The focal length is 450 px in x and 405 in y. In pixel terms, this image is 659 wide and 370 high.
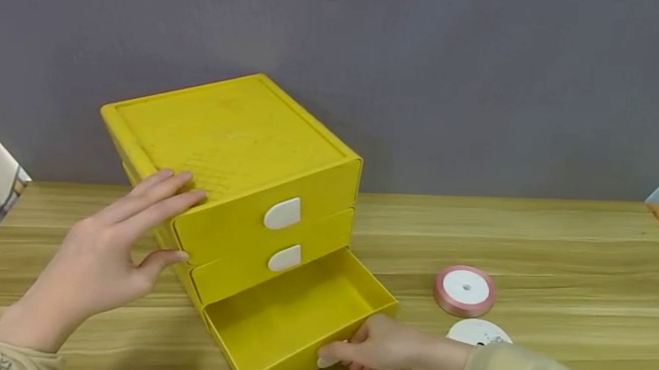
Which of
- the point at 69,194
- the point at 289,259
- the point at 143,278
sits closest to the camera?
the point at 143,278

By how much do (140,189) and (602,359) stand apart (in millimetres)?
544

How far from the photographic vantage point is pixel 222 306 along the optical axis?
1.781 ft

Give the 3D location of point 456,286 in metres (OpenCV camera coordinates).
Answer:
(0.165, 0.146, 0.556)

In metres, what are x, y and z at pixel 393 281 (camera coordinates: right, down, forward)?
(0.082, 0.139, 0.564)

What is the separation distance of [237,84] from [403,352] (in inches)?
14.52

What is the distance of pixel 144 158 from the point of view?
0.424 m

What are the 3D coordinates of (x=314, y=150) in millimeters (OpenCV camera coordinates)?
(-13, -36, 446)

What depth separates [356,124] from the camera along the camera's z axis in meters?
0.603

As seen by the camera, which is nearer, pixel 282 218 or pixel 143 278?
pixel 143 278

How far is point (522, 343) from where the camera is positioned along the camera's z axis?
0.512m

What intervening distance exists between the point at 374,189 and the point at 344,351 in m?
0.340

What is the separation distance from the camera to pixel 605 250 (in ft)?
2.108

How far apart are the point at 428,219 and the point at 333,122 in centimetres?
21.7

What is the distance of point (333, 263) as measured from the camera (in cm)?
57.9

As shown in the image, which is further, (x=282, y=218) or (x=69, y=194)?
(x=69, y=194)

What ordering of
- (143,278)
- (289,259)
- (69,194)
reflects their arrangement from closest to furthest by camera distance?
(143,278)
(289,259)
(69,194)

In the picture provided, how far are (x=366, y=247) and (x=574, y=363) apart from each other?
30.0cm

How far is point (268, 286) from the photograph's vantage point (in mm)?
557

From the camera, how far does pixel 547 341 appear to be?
20.26 inches

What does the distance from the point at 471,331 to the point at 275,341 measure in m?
0.231

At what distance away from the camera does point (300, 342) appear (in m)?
0.506
